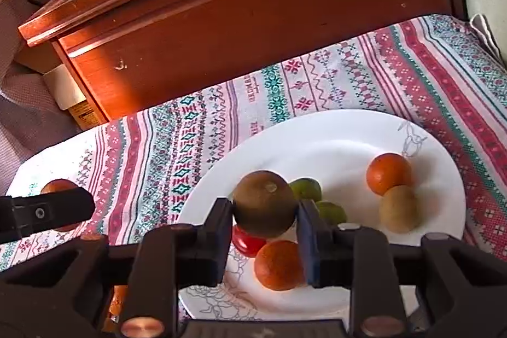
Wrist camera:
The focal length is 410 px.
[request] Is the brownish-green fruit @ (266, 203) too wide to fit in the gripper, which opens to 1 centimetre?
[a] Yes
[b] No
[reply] [a] Yes
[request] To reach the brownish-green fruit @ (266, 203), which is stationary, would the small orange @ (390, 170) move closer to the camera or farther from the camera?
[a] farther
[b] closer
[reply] [b] closer
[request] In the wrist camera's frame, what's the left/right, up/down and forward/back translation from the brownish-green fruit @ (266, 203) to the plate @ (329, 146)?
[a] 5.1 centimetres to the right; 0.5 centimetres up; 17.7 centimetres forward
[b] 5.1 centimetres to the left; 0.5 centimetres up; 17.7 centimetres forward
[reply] [a] 5.1 centimetres to the right; 0.5 centimetres up; 17.7 centimetres forward
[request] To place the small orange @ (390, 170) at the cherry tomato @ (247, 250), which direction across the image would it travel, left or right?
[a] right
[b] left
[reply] [b] left
